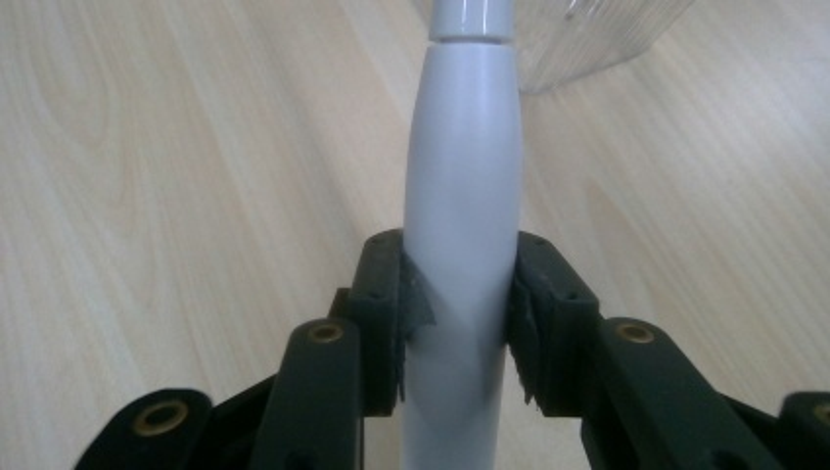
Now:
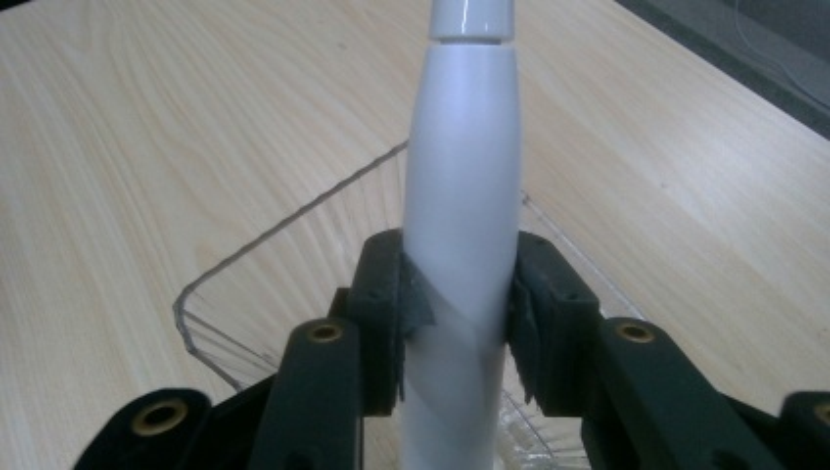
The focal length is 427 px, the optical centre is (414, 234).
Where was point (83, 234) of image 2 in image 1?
out of view
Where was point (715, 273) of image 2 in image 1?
out of view
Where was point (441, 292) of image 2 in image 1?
moved
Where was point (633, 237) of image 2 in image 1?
out of view
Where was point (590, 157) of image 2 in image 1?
out of view
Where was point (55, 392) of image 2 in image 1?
out of view
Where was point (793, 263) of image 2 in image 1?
out of view
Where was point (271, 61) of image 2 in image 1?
out of view
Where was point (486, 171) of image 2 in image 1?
moved
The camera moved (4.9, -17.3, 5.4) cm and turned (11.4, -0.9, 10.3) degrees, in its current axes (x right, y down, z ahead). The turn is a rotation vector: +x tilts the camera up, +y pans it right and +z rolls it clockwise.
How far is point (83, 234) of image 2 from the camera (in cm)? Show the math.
In image 1: out of view, so can't triangulate
Depth ≈ 23.7 cm
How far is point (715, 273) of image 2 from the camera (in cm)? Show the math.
In image 1: out of view, so can't triangulate
Depth ≈ 22.7 cm
